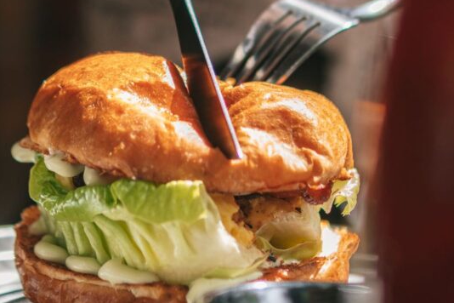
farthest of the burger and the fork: The fork.
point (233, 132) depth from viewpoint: 19.7 inches.
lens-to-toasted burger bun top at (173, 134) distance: 19.7 inches.
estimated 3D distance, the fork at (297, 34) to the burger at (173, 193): 4.1 inches.
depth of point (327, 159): 20.3 inches.
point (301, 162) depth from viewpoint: 20.1 inches.
